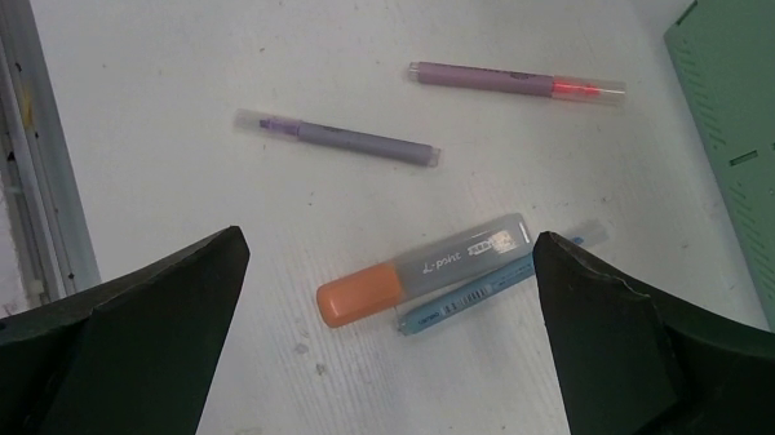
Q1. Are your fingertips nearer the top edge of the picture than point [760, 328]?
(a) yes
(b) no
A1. (a) yes

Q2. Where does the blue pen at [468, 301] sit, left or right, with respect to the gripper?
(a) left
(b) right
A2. (b) right

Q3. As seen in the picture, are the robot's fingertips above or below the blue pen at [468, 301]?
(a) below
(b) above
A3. (b) above

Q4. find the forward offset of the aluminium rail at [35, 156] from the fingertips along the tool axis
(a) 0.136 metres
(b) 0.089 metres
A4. (a) 0.136 metres

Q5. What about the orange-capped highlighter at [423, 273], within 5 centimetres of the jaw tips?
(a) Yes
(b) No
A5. (b) No

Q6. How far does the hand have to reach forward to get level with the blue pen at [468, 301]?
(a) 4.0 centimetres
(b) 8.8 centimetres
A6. (a) 4.0 centimetres

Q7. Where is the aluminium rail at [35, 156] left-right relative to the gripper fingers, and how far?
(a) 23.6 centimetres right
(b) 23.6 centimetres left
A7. (b) 23.6 centimetres left

